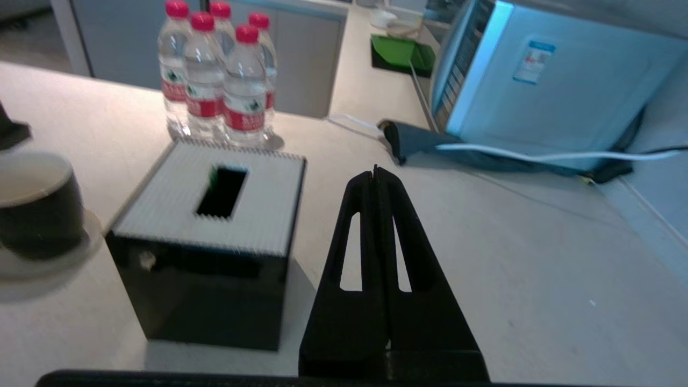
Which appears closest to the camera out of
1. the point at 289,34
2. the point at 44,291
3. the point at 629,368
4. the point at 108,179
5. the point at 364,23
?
the point at 44,291

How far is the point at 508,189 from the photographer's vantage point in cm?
65.5

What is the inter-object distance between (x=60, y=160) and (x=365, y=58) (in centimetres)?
87.1

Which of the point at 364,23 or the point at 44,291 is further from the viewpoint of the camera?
the point at 364,23

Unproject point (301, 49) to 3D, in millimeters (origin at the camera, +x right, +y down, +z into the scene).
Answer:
(-208, -685, 1621)

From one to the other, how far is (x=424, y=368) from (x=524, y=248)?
21.36 inches

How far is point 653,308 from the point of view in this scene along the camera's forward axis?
1.620 feet

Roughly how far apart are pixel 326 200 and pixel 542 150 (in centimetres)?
48.2

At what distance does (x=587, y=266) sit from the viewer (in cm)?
53.1

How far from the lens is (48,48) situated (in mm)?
2308

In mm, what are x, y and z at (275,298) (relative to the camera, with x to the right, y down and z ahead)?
(-59, 86, 289)

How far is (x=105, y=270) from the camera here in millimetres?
385

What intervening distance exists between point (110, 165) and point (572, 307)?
0.69 metres

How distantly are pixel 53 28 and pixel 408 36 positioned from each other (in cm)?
276.9

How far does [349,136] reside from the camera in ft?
2.30

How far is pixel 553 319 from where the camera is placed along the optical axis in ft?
1.46

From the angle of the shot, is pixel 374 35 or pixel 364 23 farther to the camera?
pixel 364 23

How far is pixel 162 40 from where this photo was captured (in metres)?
0.52

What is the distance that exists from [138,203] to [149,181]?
28mm

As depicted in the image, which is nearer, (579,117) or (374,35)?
(579,117)

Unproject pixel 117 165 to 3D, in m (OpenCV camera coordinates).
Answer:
(-0.348, -0.046, 0.523)

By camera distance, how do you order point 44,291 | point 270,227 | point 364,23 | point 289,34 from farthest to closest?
point 289,34, point 364,23, point 44,291, point 270,227

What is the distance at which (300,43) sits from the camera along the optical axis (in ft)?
5.27
